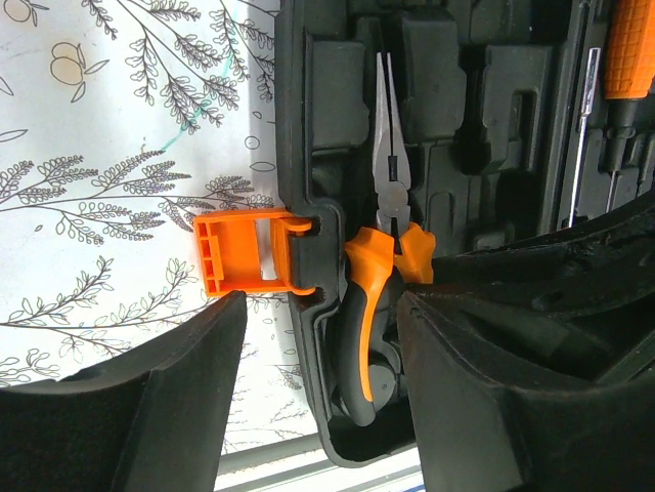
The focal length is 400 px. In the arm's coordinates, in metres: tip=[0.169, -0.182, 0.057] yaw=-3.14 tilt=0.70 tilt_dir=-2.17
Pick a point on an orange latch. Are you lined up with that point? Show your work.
Orange latch: pixel (246, 256)
Spot straight below the gripper: (301, 283)
Gap right in the picture ≈ -0.016 m
Gap up in the picture ≈ 0.007 m
Picture right, in the arm's axes = (cos(yaw), sin(yaw)) = (cos(-3.14), sin(-3.14)) = (-1.000, -0.002)
Picture up, in the arm's axes = (-sin(yaw), cos(yaw)) = (0.002, -1.000)
Move = gap right × picture right + gap up × picture up = -0.016 × (-1.000, -0.002) + 0.007 × (0.002, -1.000) = (0.016, -0.007) m
Target = tip + move = (0.169, -0.182) + (0.016, -0.007) = (0.185, -0.189) m
Distance to move = √(0.016² + (-0.007)²) = 0.017 m
Lined up (within 0.02 m)? 0.017 < 0.02, so yes
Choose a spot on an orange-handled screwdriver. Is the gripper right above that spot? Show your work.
Orange-handled screwdriver: pixel (626, 51)
Spot straight below the gripper: (301, 283)
Gap right in the picture ≈ 0.197 m
Gap up in the picture ≈ 0.103 m
Picture right, in the arm's axes = (cos(yaw), sin(yaw)) = (cos(-3.14), sin(-3.14)) = (-1.000, -0.002)
Picture up, in the arm's axes = (-sin(yaw), cos(yaw)) = (0.002, -1.000)
Move = gap right × picture right + gap up × picture up = 0.197 × (-1.000, -0.002) + 0.103 × (0.002, -1.000) = (-0.197, -0.103) m
Target = tip + move = (0.169, -0.182) + (-0.197, -0.103) = (-0.028, -0.285) m
Distance to move = √((-0.197)² + (-0.103)²) = 0.222 m
Lined up (within 0.02 m)? 0.222 ≥ 0.02, so no
